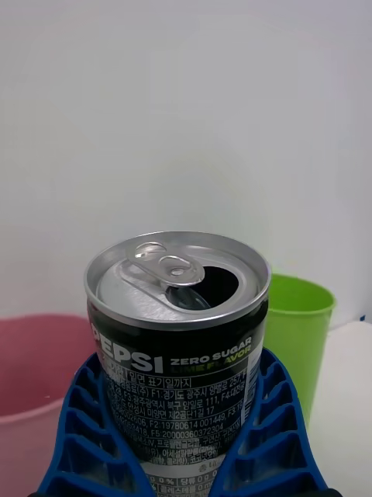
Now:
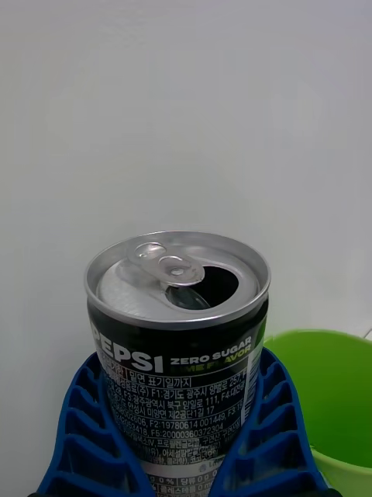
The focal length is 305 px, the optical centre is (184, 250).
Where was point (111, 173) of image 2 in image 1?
[168, 149]
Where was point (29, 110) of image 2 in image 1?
[140, 116]
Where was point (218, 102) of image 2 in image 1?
[226, 124]
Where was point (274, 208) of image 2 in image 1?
[257, 190]
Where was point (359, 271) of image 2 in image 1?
[332, 261]
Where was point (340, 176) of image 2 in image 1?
[311, 183]
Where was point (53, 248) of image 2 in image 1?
[138, 177]
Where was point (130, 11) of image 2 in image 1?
[187, 79]
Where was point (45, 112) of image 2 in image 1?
[146, 118]
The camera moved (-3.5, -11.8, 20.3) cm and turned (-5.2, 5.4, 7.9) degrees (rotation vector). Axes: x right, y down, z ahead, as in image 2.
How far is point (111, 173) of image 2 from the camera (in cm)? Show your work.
Same point in image 1: (168, 149)
Lens distortion: small
Without the rotation = (168, 149) rotated by (5.2, -5.4, -7.9) degrees = (122, 121)
Parallax in y = 121 - 173 = -52 px
Pixels from centre = 121 - 250 = -129 px
Depth = (focal length * move down - pixels from centre * move ahead) / parallax = (305 * (-11.8) - (-129) * 20.3) / (-52) = (-3599 - (-2618.7)) / (-52) = -980.3 / (-52) = 18.9 cm
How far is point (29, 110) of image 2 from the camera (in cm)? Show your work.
Same point in image 1: (140, 116)
Lens distortion: small
Without the rotation = (140, 116) rotated by (5.2, -5.4, -7.9) degrees = (86, 88)
Parallax in x = 86 - 29 = 57 px
Pixels from centre = 86 - 184 = -98 px
Depth = (focal length * move right - pixels from centre * move ahead) / parallax = (305 * (-3.5) - (-98) * 20.3) / 57 = (-1067.5 - (-1989.4)) / 57 = 921.9 / 57 = 16.2 cm
